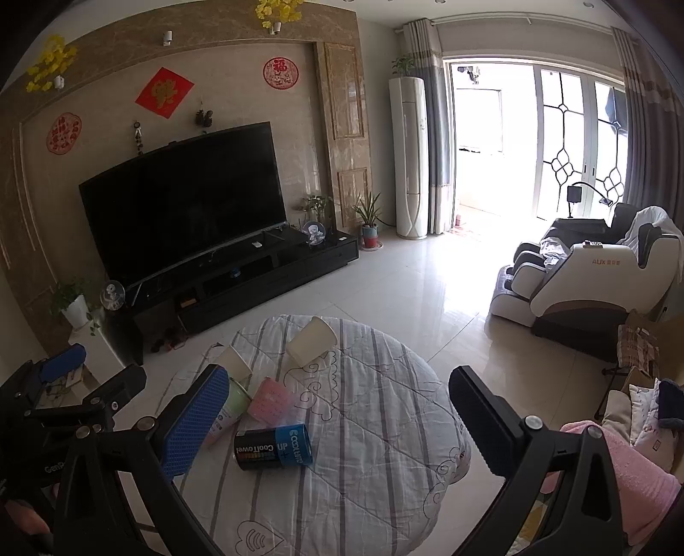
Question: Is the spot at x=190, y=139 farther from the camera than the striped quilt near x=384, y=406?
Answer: yes

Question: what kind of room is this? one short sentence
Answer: It's a living room in a home.

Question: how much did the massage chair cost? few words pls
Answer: Can't tell from a photo.

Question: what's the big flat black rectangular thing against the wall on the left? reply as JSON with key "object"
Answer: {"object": "television"}

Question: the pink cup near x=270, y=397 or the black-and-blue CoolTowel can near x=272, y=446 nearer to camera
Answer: black-and-blue CoolTowel can

